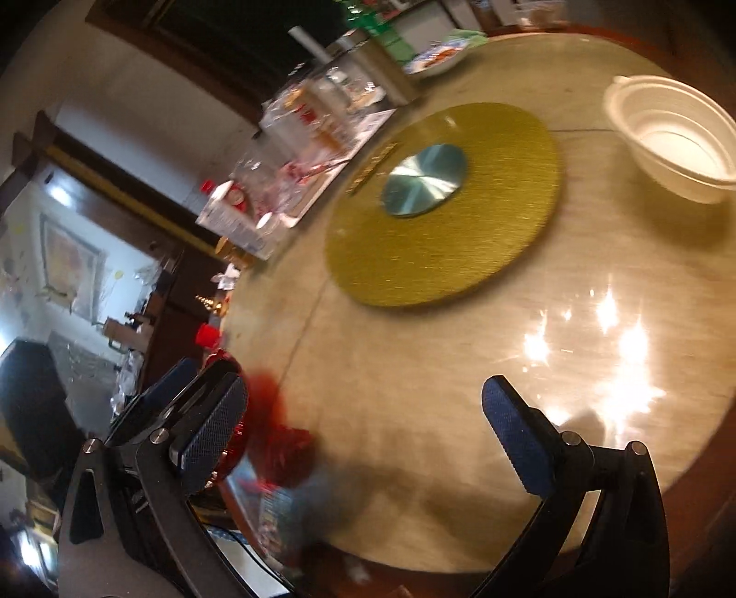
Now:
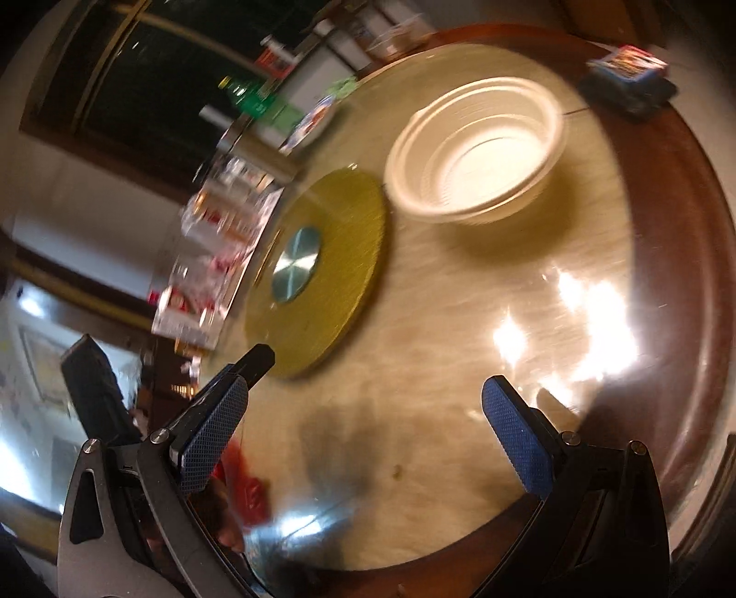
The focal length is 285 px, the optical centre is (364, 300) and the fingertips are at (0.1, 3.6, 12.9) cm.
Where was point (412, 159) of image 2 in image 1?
[627, 103]
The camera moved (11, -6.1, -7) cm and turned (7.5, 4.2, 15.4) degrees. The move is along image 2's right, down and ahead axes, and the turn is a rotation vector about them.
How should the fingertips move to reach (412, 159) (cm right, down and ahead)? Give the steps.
Match in image 1: (627, 103)
Lens distortion: too large to triangulate
Depth by eye: about 21.8 cm
Right of the camera: about 4.1 cm
Down from the camera: about -12.0 cm
Offset = (right, down, depth) - fingertips = (4.1, -12.0, 21.8) - (0.1, 3.6, 12.9) = (4.0, -15.6, 8.9) cm
Would closing now pinch that exact spot? no
